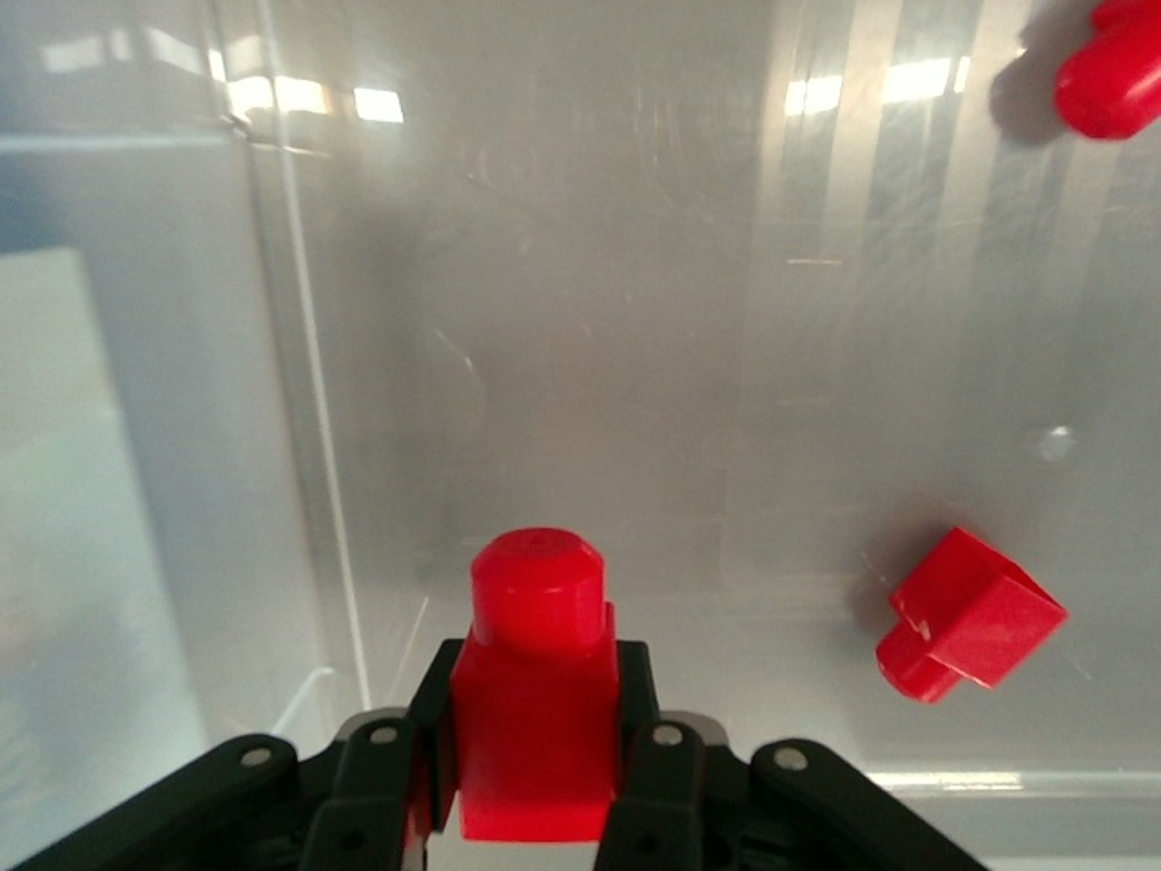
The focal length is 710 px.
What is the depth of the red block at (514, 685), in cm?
13.8
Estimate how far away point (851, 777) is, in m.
0.106
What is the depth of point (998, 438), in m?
0.237
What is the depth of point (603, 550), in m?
0.252
